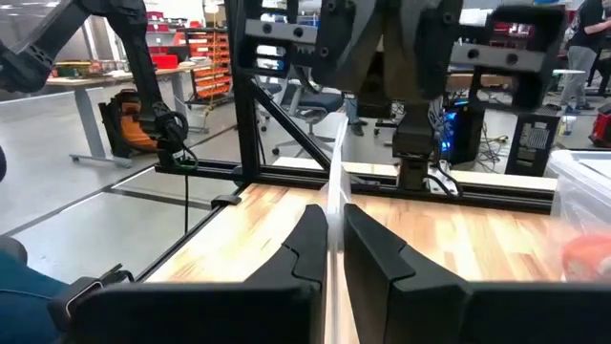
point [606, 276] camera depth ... 365 mm
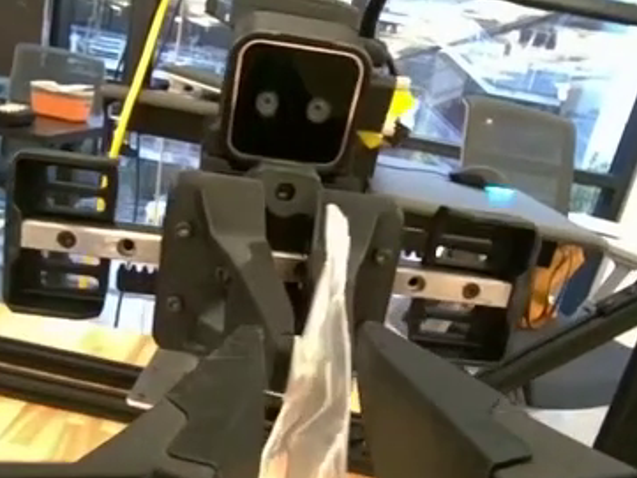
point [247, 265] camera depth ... 164 mm
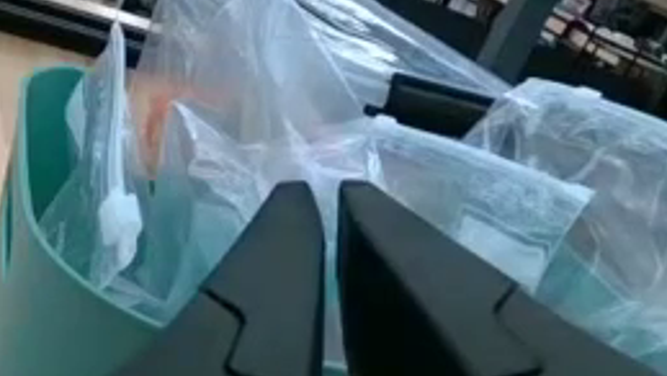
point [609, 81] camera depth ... 2647 mm
